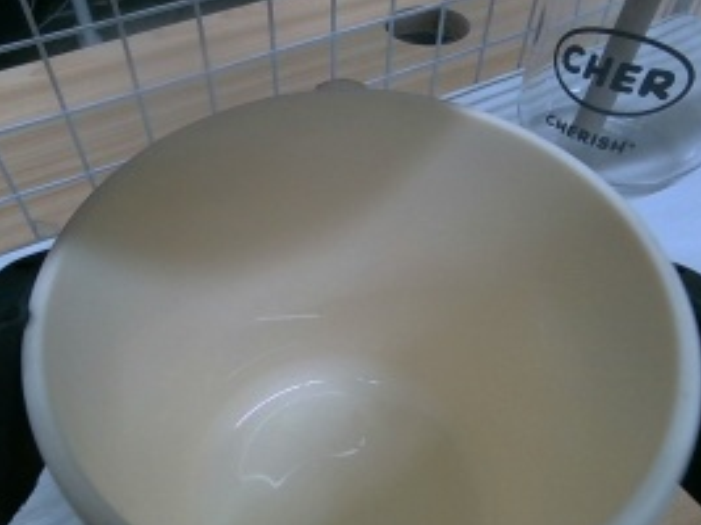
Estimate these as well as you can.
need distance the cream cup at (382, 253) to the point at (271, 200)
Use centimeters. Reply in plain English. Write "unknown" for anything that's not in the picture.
Best guess: 2.5 centimetres.
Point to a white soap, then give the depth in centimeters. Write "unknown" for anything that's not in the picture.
unknown
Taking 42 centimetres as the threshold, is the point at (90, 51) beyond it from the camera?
no
